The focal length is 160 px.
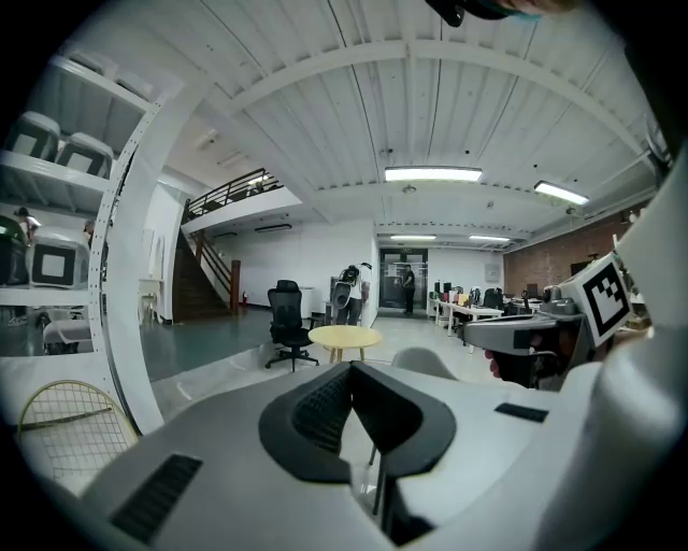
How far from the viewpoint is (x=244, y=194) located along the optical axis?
373.8cm

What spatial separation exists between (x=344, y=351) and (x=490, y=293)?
3.145 m

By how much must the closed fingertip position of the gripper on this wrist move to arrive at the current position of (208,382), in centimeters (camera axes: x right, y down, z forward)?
(-132.3, 90.3, 99.3)

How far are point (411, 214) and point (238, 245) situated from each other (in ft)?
17.636

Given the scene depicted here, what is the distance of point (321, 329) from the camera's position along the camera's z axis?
1.372 metres

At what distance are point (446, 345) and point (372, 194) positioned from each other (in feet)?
10.229

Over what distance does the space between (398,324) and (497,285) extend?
3.701m

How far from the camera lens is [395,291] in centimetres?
543.8

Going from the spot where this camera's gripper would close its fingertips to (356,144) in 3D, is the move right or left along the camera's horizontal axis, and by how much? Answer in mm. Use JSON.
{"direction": "right", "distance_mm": 108}

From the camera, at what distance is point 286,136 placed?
1.511m

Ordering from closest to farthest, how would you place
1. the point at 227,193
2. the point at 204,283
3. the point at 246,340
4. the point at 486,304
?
the point at 246,340 → the point at 486,304 → the point at 204,283 → the point at 227,193

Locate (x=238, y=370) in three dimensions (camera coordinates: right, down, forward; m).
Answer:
(-1.205, 0.988, 1.466)

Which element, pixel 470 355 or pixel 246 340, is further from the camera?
pixel 470 355

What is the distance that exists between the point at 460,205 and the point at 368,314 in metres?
3.138

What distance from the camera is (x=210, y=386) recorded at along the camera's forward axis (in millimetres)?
1111

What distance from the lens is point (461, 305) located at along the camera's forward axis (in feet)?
9.213

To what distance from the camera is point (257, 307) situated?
4551 millimetres

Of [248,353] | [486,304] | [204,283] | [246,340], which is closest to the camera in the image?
[248,353]

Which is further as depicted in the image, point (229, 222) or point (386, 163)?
point (229, 222)

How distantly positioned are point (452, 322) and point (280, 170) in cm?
450.7

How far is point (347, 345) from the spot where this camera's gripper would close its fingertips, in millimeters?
963

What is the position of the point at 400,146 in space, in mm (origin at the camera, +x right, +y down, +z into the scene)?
(675, -1710, 1661)

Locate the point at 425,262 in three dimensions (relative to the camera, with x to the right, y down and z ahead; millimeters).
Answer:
(2656, -663, 5206)

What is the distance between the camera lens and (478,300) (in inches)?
131.22

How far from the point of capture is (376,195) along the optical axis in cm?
258.2

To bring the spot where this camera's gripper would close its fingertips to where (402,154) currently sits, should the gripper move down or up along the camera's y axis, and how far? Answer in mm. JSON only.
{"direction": "up", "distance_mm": 1752}

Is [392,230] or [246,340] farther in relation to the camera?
[392,230]
